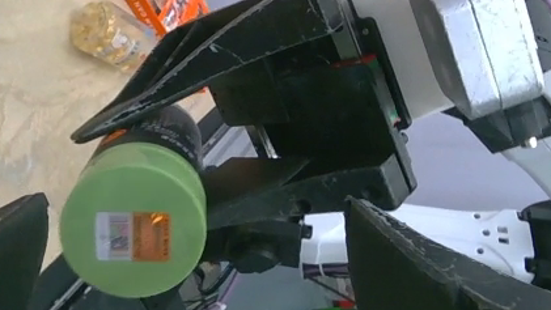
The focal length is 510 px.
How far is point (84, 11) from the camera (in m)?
0.461
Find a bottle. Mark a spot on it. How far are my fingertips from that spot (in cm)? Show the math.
Where the fingertips would meet: pixel (193, 206), depth ~ 14.8 cm
Bottle: pixel (106, 32), depth ~ 44.5 cm
Forward = object depth - fingertip depth = 44.5 - 14.8 = 29.7 cm
Right of the fingertips ~ -9.2 cm
Down from the fingertips ~ -10.3 cm
Total distance = sqrt(forward**2 + right**2 + down**2) = sqrt(29.7**2 + (-9.2)**2 + (-10.3)**2) = 32.8 cm
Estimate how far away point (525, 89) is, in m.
0.154
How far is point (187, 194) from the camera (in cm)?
17.0
